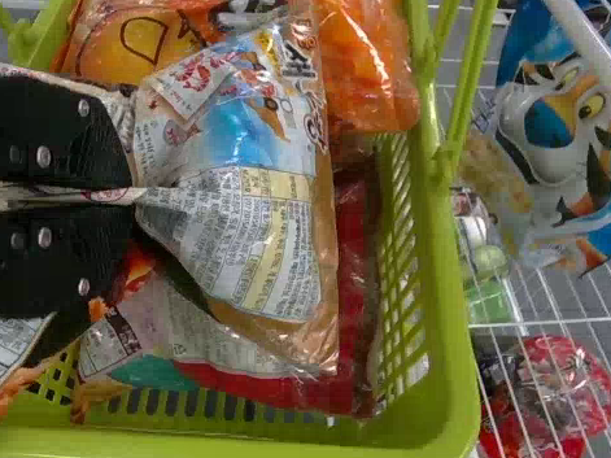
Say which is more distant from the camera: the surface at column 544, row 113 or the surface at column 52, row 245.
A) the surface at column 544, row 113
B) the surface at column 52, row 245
A
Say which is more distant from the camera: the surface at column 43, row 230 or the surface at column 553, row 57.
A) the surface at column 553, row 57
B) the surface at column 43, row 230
A
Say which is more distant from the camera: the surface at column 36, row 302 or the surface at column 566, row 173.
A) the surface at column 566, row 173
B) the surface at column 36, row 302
A
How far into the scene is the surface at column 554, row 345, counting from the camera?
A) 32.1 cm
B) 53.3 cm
B
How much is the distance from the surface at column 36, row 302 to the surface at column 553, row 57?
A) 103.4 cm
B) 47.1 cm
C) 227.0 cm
B
